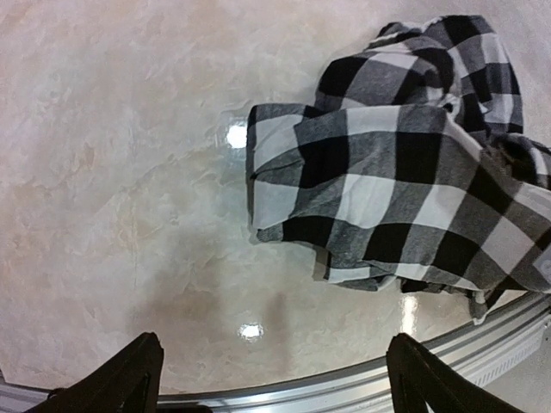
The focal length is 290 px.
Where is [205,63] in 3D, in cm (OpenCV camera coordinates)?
(-5.9, -12.2, 23.2)

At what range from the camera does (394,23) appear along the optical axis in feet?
0.848

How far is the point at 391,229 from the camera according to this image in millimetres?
216

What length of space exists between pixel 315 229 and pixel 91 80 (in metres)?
0.234

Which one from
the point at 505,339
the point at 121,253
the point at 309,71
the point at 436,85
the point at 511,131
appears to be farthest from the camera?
the point at 505,339

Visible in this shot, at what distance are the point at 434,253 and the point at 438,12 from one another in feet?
0.979

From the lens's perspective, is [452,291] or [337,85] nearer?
[337,85]

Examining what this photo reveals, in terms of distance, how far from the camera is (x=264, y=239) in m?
0.211

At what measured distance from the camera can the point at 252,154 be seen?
0.220 metres

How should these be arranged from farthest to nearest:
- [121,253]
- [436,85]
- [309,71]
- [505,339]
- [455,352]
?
[505,339]
[455,352]
[309,71]
[121,253]
[436,85]

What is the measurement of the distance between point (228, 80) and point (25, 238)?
24.2cm

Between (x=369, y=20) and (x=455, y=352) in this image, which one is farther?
(x=455, y=352)

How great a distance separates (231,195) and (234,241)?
0.126ft

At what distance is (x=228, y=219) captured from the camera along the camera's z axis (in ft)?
0.793

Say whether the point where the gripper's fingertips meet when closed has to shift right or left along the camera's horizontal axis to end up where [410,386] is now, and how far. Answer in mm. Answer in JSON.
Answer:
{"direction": "right", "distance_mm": 45}

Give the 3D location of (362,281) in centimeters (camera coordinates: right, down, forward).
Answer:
(7.7, 6.8, 23.9)

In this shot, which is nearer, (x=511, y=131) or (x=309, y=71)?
(x=309, y=71)

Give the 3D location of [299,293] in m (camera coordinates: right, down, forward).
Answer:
(0.023, 0.083, 0.255)

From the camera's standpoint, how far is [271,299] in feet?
0.824

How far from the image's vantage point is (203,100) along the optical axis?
0.234 meters

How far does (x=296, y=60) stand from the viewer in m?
0.247

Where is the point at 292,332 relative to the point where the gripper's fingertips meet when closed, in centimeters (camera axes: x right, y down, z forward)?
(1.7, 6.9, 16.3)

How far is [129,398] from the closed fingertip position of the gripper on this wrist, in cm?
5.3

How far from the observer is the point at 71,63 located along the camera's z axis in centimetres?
20.8

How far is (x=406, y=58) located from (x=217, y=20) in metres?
0.170

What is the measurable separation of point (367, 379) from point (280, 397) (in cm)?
9.9

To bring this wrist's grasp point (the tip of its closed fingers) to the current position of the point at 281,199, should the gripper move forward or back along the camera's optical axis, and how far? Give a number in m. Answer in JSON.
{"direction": "forward", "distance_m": 0.110}
